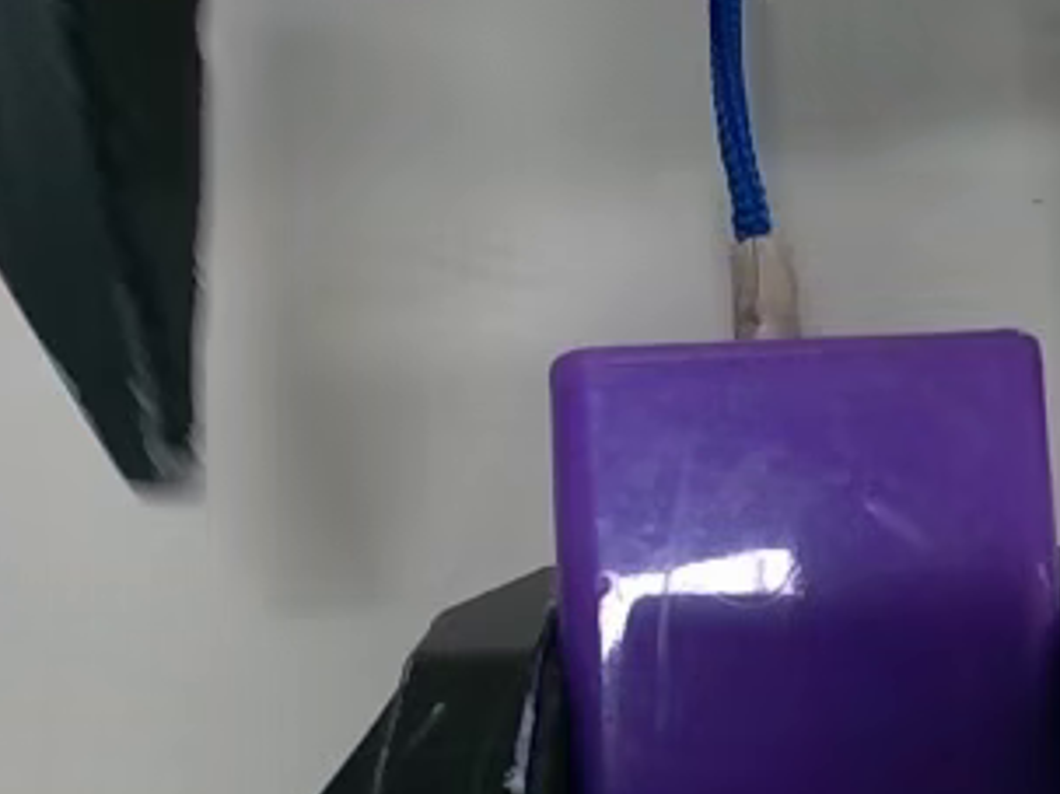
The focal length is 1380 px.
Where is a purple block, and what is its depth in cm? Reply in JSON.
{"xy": [806, 526], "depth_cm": 7.9}
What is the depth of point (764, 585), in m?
0.079
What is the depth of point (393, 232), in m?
0.113
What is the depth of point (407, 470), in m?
0.108
